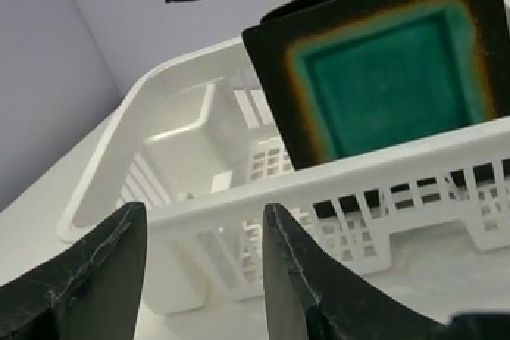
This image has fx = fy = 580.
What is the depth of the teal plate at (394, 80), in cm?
47.1
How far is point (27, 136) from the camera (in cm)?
98.5
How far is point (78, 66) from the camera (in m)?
1.056
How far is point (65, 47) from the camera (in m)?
1.031
